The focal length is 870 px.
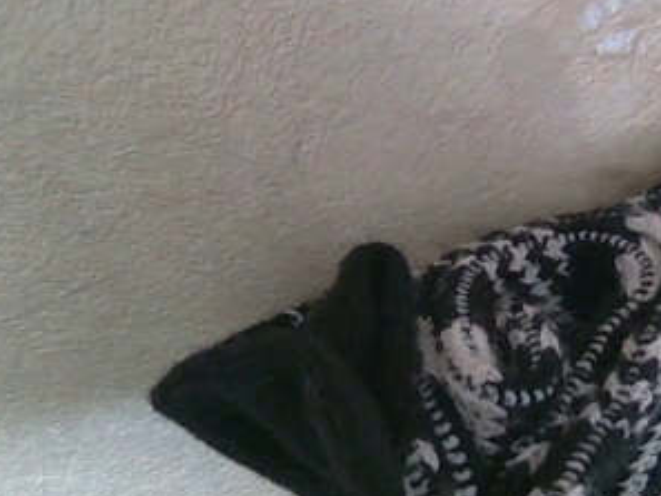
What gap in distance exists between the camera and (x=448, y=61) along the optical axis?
0.098 metres

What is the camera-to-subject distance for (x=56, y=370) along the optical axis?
4.04 inches

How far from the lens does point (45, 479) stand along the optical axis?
0.108 metres

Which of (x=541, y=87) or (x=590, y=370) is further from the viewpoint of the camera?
(x=541, y=87)

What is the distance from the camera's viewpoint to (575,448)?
73mm

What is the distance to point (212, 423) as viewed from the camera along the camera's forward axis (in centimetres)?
9.3

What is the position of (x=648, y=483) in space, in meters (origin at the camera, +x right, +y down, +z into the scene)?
(0.033, 0.025, 0.088)

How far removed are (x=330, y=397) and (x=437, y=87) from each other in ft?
0.129

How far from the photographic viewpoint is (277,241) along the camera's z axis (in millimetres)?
102

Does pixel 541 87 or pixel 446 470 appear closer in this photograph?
pixel 446 470

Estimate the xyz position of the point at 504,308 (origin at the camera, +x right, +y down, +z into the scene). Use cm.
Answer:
(1.8, 0.6, 8.6)

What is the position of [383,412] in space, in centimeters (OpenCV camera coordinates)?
(0.5, 1.5, 7.8)

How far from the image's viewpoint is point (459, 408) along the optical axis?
0.078 m

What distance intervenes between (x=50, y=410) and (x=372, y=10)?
0.058 m

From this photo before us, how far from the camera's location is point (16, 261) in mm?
96

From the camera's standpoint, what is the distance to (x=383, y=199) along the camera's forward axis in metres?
0.104

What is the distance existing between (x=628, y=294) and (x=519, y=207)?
26 millimetres

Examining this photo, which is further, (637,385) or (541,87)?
(541,87)

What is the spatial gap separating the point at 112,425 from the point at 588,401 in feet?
0.189

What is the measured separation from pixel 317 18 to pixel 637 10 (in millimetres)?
40

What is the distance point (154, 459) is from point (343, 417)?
42mm
